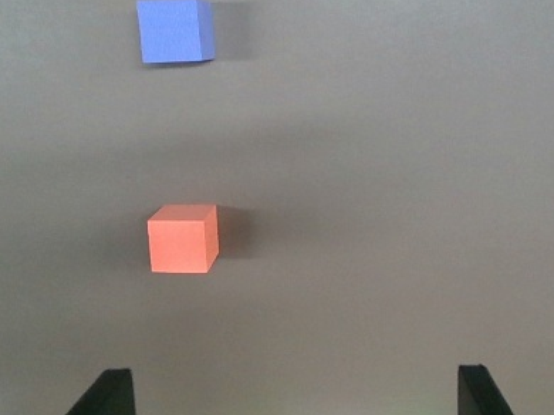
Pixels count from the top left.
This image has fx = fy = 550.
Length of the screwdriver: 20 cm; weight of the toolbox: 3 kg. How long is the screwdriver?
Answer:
The screwdriver is 20 cm long.
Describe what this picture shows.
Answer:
Two colored blocks, one blue and one orange-red, sit on a plain gray surface, with two dark gripper tips at the bottom edge.
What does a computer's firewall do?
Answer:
Blocks unwanted network traffic
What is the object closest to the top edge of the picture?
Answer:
It is a blue block.
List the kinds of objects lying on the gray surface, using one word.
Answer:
Blocks
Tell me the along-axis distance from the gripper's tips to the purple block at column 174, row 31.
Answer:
Roughly 39.5 cm.
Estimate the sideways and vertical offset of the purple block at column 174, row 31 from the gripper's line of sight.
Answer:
Shift 14.1 cm to the left and 15.6 cm up.
